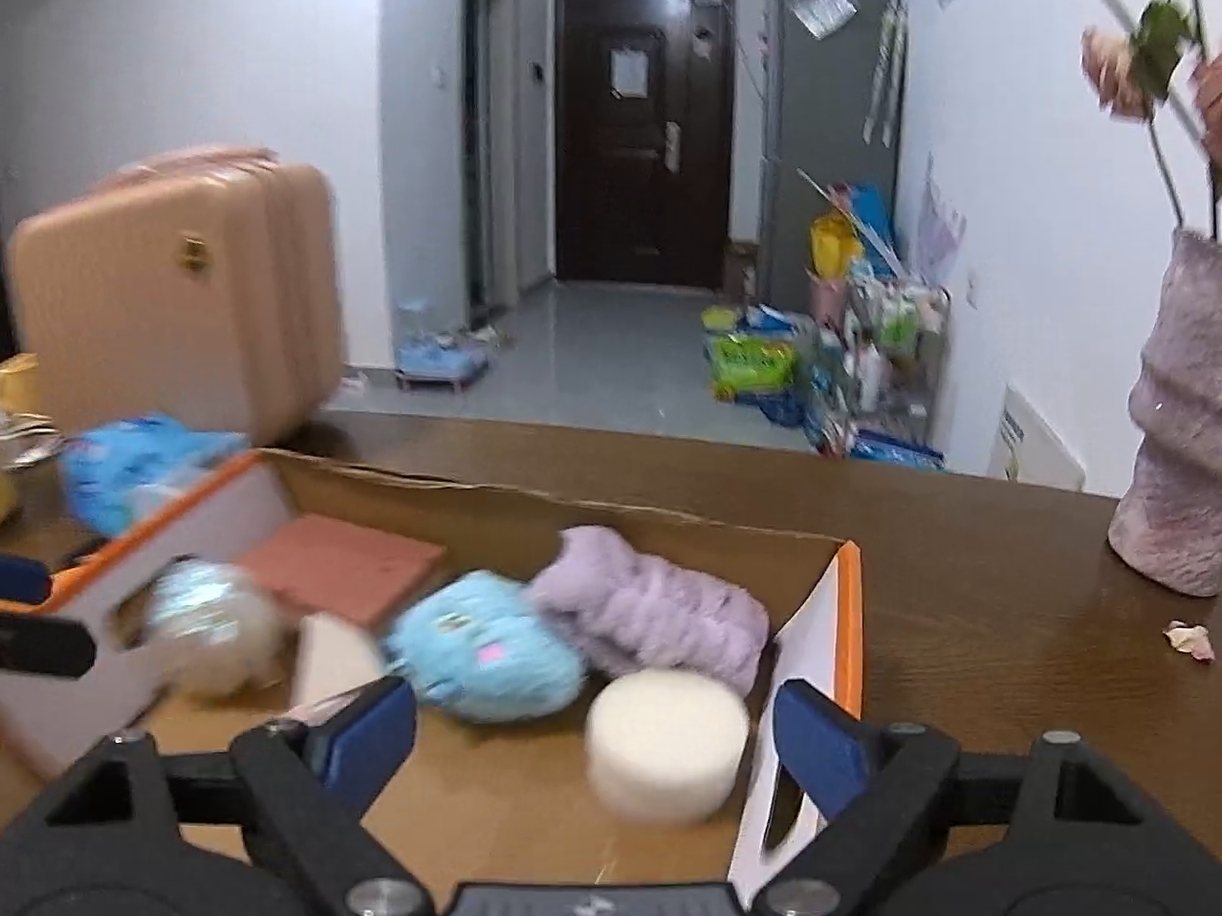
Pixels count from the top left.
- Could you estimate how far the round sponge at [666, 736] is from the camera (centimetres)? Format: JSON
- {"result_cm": 25.4}
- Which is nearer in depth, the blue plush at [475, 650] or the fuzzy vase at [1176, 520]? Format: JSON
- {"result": "blue plush"}
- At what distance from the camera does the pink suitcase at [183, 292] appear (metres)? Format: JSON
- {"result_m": 0.443}
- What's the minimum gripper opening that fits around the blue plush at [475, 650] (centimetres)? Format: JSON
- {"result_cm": 5.9}
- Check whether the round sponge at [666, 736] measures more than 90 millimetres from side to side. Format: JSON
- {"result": false}
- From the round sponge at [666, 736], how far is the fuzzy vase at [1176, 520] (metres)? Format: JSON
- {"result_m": 0.390}
